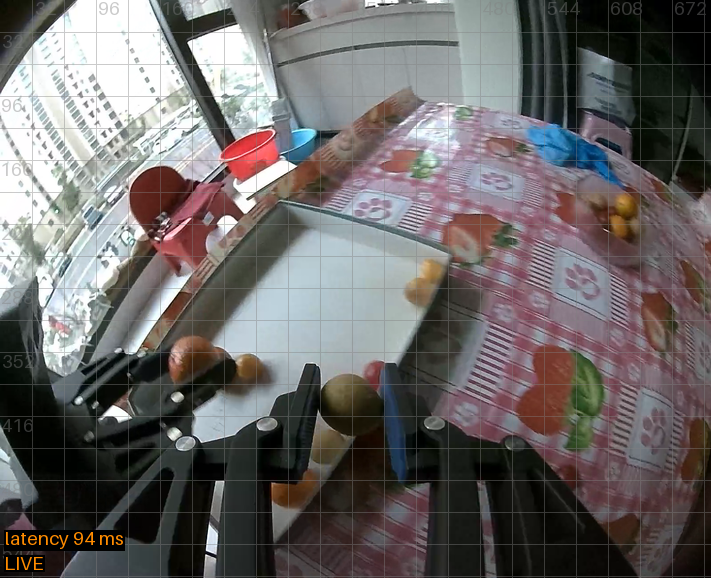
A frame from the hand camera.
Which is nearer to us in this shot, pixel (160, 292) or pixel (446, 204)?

Pixel (446, 204), by the look of it.

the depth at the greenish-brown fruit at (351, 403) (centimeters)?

I'd estimate 10.4 centimetres.

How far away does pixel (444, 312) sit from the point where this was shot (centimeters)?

Around 23.0 centimetres.

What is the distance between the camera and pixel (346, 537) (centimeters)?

About 14.9 centimetres from the camera.

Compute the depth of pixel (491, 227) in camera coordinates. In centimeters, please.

It's about 26.6 centimetres away.

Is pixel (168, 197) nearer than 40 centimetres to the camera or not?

No.

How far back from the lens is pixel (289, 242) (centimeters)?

Close to 31.3 centimetres.

